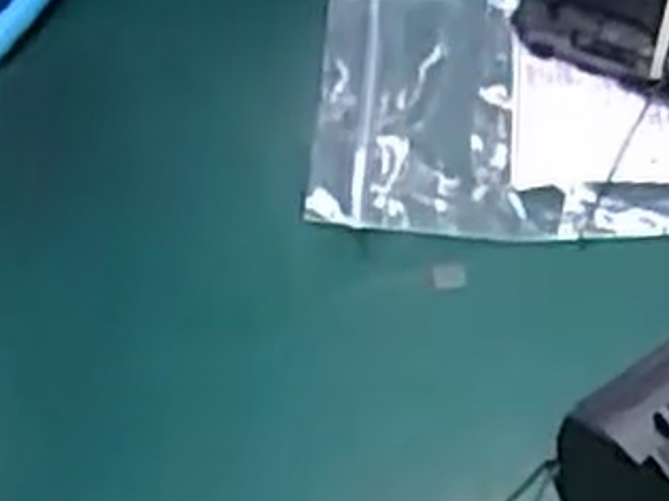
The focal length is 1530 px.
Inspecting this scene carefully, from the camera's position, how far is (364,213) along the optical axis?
367 millimetres

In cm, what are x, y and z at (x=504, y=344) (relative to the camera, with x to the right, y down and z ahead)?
(3.9, 2.2, 35.4)

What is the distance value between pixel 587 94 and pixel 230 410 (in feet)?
0.42

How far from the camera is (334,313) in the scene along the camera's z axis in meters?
0.36

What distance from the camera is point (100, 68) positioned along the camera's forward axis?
1.441 feet

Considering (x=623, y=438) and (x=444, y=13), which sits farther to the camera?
(x=444, y=13)

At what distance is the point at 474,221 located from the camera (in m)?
0.37

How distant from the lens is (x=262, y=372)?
0.36 meters

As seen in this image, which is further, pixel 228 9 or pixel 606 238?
pixel 228 9

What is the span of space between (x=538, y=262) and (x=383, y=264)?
37 millimetres

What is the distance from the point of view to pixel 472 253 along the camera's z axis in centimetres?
36.4

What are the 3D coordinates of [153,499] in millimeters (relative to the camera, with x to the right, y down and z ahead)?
(-39, 55, 340)

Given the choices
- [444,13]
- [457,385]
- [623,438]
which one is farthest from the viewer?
[444,13]

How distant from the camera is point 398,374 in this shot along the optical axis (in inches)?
13.89

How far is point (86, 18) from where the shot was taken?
458 mm

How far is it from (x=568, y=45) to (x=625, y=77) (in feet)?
0.06

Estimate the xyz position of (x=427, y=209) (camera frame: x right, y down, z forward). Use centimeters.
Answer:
(2.3, -1.0, 36.9)

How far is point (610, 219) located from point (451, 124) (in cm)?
5.5

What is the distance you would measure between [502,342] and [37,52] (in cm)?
17.8

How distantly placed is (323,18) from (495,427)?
143mm

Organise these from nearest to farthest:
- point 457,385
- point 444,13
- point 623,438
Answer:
point 623,438
point 457,385
point 444,13

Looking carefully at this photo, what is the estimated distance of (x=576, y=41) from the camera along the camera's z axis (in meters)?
0.40

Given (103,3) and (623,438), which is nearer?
(623,438)
